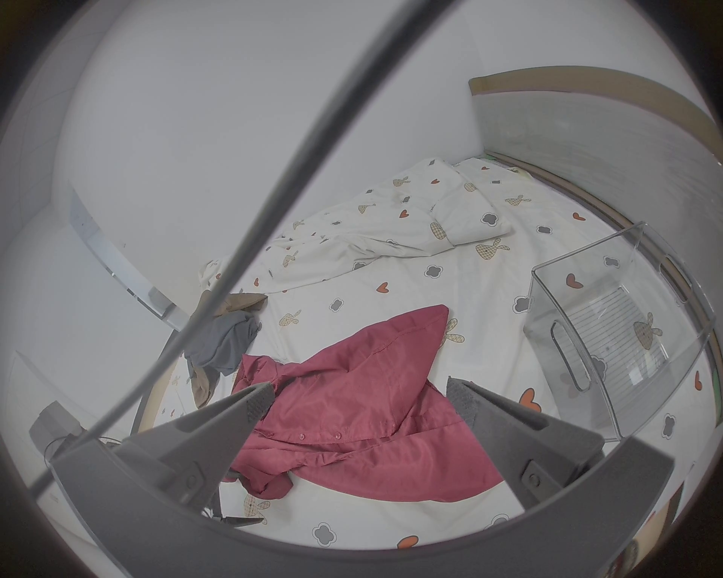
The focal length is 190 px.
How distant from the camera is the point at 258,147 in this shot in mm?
805

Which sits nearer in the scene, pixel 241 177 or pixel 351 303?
pixel 351 303

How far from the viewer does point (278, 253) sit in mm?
829

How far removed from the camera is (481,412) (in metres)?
0.062

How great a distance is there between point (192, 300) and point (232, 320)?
1532mm

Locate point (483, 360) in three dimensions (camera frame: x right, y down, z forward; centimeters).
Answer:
(21.0, 12.2, 29.1)

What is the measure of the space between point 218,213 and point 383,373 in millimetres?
1343

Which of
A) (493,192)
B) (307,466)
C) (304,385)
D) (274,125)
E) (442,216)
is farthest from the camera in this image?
(274,125)

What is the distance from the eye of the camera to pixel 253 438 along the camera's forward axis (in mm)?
337

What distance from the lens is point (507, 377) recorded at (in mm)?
253

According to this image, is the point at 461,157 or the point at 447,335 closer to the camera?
the point at 447,335

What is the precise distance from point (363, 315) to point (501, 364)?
12.59 inches

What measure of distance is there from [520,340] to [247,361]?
2.151ft

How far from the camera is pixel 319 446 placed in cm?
29.7

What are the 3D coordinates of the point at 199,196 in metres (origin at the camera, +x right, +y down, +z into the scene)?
(-1.019, -0.585, 0.938)

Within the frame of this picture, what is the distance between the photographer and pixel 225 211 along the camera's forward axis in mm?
1027

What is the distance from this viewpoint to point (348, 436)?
0.291 meters

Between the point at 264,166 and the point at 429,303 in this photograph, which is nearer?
the point at 429,303

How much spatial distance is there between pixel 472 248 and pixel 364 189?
2.339ft

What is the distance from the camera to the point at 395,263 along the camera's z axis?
0.565 meters

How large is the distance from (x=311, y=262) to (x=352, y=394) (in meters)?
0.485

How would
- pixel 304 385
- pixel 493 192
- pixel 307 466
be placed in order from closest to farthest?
1. pixel 307 466
2. pixel 304 385
3. pixel 493 192

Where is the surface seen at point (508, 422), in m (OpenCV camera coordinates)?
(0.049, 0.044, 0.047)
